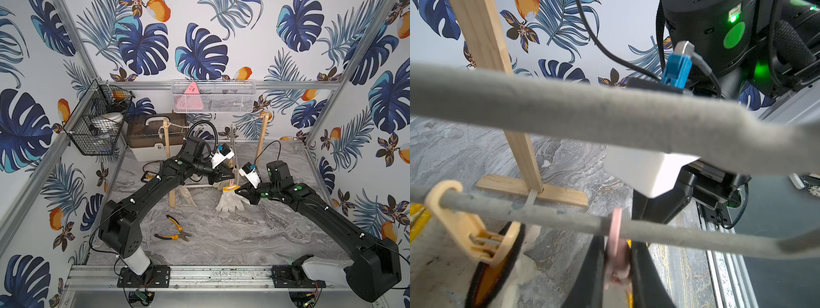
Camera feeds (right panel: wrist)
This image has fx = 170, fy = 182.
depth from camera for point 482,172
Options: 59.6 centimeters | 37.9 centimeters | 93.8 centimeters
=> 37.9 centimeters
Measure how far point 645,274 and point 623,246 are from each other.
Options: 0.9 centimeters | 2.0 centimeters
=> 2.0 centimeters
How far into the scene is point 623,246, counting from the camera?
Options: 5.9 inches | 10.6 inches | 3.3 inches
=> 3.3 inches
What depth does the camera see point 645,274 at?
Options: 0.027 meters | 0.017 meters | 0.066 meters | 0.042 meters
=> 0.066 meters
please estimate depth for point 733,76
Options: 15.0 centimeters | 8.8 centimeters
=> 15.0 centimeters
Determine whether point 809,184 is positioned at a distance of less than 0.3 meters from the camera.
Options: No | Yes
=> No
